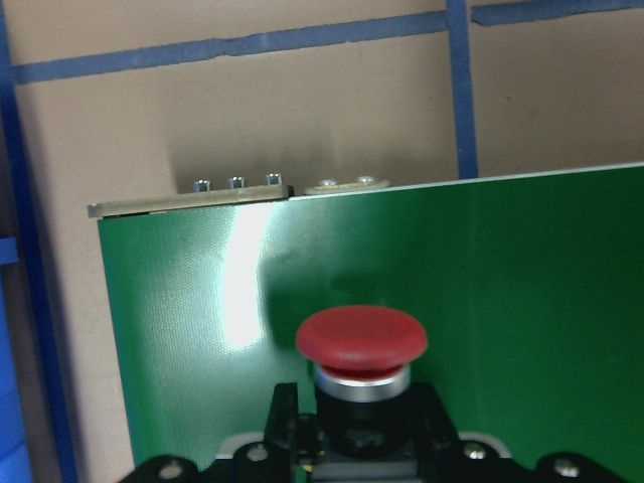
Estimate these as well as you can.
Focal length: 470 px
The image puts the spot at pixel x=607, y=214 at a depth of 175 millimeters.
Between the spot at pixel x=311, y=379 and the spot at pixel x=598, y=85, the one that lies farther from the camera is the spot at pixel x=598, y=85.
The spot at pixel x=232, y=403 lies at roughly 190 millimeters from the camera.
